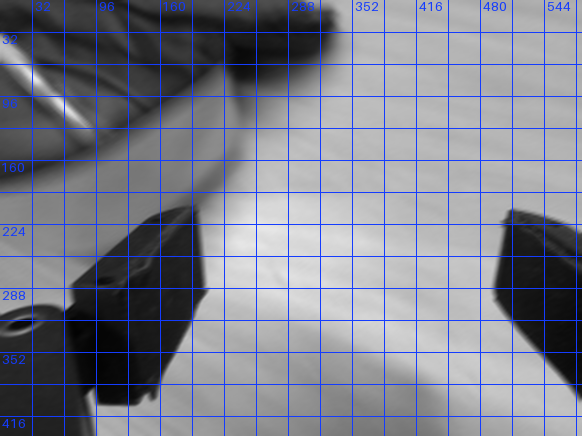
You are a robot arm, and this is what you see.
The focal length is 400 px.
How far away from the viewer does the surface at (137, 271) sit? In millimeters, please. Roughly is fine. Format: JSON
{"value_mm": 70}

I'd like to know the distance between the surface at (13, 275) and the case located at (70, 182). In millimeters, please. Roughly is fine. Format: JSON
{"value_mm": 64}

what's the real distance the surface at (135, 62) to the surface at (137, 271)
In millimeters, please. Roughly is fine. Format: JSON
{"value_mm": 176}

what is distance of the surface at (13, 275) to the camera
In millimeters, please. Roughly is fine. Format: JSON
{"value_mm": 159}

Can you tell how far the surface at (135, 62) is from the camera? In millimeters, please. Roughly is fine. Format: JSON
{"value_mm": 211}

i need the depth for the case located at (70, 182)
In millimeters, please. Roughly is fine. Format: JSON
{"value_mm": 123}

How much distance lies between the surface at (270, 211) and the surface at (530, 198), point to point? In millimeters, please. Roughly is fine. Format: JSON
{"value_mm": 113}

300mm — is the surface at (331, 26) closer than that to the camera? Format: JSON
{"value": true}

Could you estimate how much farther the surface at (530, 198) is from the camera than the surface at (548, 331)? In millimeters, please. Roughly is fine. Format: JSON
{"value_mm": 88}

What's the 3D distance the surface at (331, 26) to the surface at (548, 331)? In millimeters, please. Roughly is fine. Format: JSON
{"value_mm": 191}

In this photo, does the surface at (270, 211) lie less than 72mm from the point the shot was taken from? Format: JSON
{"value": false}

